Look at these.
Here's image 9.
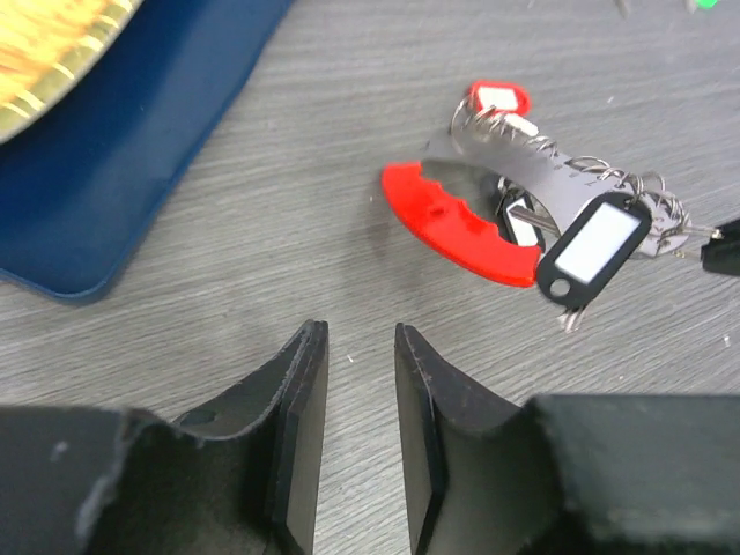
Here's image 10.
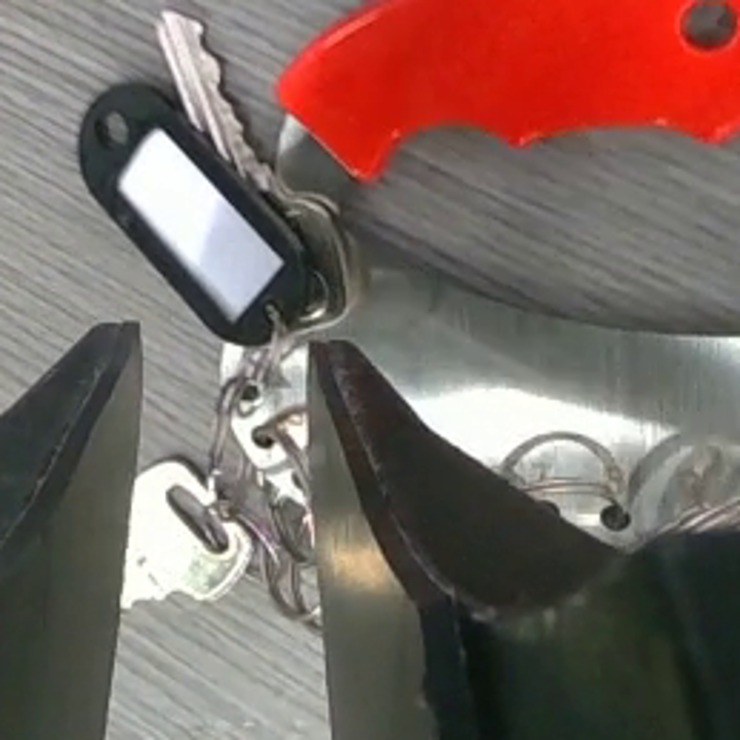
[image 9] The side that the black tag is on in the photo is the right.
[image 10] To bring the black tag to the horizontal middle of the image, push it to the right.
